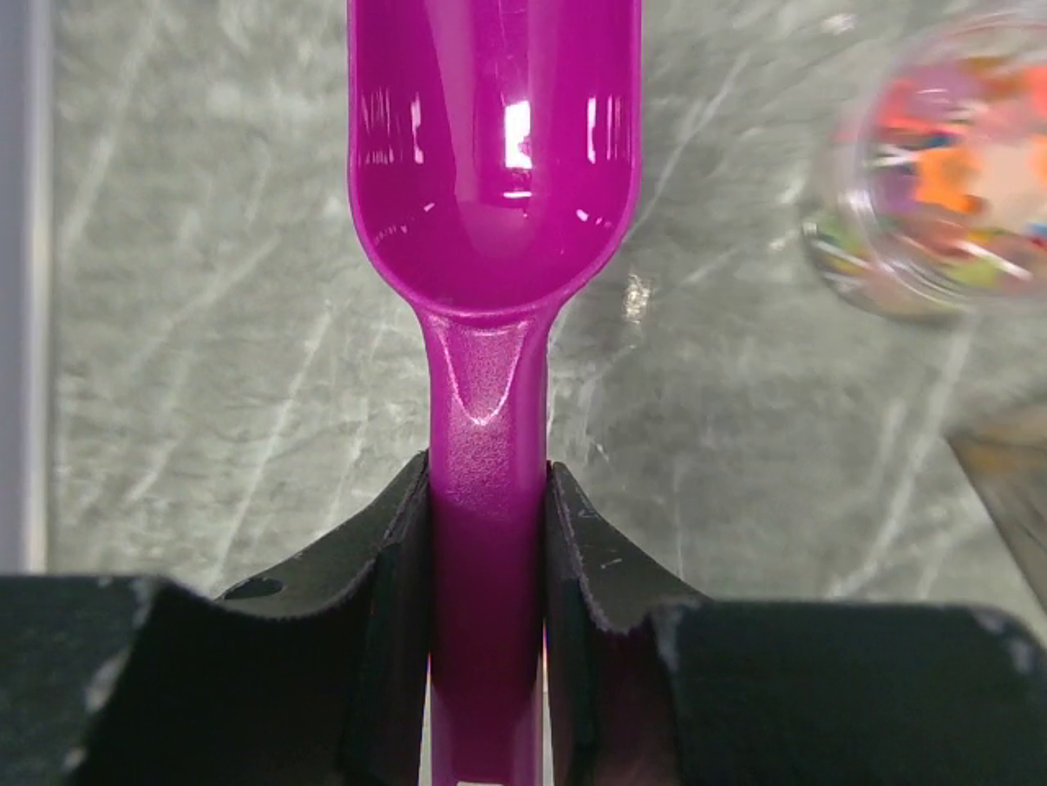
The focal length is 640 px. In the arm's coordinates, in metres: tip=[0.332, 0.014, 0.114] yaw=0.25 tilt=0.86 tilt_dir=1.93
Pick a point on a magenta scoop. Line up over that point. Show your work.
Magenta scoop: pixel (493, 164)
Spot straight below the gripper: (495, 473)
Error right in the image ≈ 0.001 m
Error up in the image ≈ 0.068 m
Image right, in the arm's axes = (cos(yaw), sin(yaw)) = (cos(0.25), sin(0.25)) = (0.969, 0.247)
Image up, in the arm's axes = (-sin(yaw), cos(yaw)) = (-0.247, 0.969)
Move = error right × image right + error up × image up = 0.001 × (0.969, 0.247) + 0.068 × (-0.247, 0.969) = (-0.016, 0.066) m
Goal = tip + move = (0.332, 0.014) + (-0.016, 0.066) = (0.316, 0.080) m
Distance to move = √((-0.016)² + 0.066²) = 0.068 m
Lined up to begin with (within 0.02 m)? 0.068 ≥ 0.02, so no
